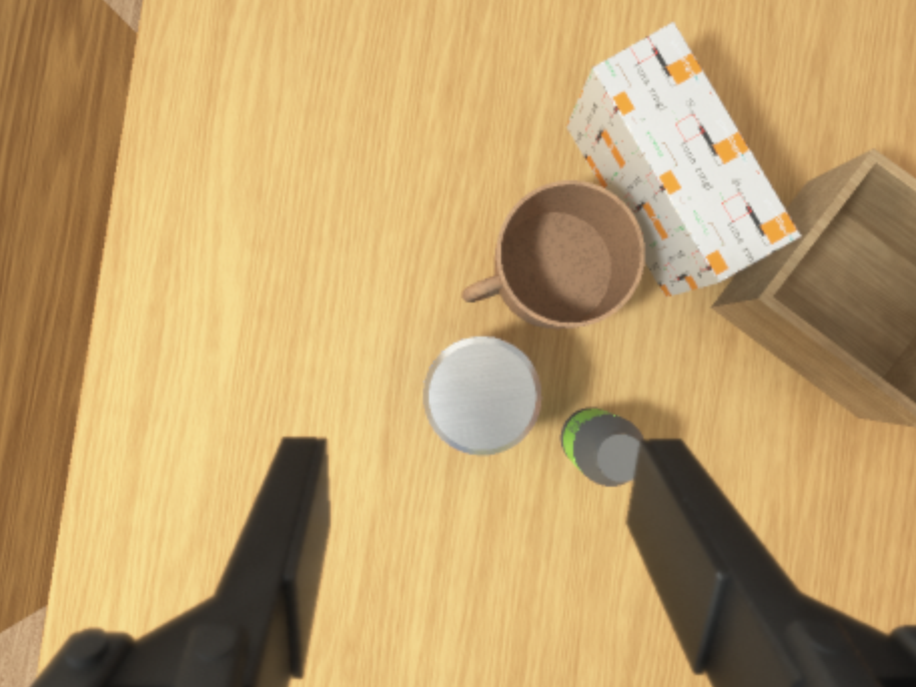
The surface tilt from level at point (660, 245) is 90°.
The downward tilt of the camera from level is 89°.
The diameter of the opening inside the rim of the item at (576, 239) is 4 inches.
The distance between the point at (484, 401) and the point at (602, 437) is 3 inches.
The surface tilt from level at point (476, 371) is 0°.
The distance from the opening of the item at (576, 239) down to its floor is 3 inches.
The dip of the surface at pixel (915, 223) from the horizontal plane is 90°.
